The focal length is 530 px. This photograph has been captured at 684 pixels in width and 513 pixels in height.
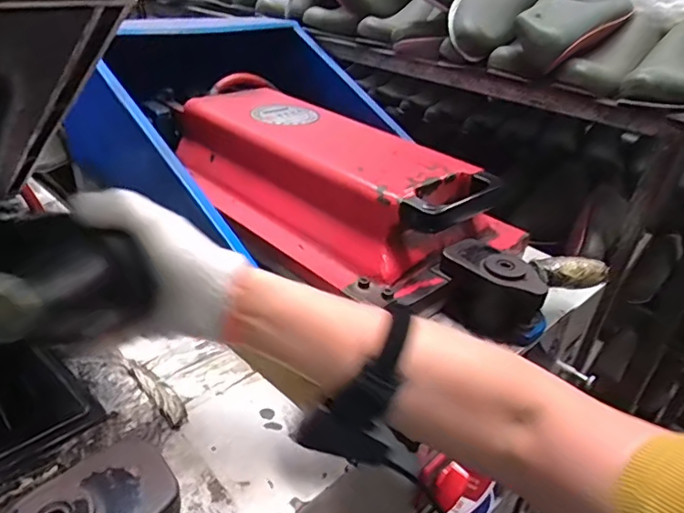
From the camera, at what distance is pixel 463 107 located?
45.24 inches

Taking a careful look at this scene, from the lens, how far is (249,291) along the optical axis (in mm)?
365

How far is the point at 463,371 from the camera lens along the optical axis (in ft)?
1.187

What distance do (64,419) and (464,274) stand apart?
15.68 inches

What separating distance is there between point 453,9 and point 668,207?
55.8cm

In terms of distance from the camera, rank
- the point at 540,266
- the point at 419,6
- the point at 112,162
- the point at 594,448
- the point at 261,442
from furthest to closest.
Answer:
the point at 419,6 > the point at 112,162 > the point at 540,266 > the point at 261,442 > the point at 594,448

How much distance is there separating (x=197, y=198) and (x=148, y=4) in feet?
2.838

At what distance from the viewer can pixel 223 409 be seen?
0.454m

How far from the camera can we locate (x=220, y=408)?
45.5cm

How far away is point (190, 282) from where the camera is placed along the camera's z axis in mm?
364

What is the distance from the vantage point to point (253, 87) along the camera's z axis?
0.875 meters

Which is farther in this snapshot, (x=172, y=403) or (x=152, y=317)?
(x=172, y=403)

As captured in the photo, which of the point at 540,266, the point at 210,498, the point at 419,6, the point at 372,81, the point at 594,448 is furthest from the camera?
the point at 372,81

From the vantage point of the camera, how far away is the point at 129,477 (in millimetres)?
318

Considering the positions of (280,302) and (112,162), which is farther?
(112,162)

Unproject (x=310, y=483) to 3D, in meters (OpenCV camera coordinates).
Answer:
(-0.024, 0.173, 0.401)

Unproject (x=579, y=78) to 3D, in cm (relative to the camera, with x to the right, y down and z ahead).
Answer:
(30.2, -22.6, 66.8)

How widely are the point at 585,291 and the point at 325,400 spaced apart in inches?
14.78

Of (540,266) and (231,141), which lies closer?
(540,266)

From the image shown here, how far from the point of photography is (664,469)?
267mm

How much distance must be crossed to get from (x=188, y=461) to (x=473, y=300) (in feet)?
1.066

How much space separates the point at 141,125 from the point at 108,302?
1.125 ft

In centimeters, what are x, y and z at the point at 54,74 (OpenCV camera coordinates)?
(-20.4, -12.9, 37.2)
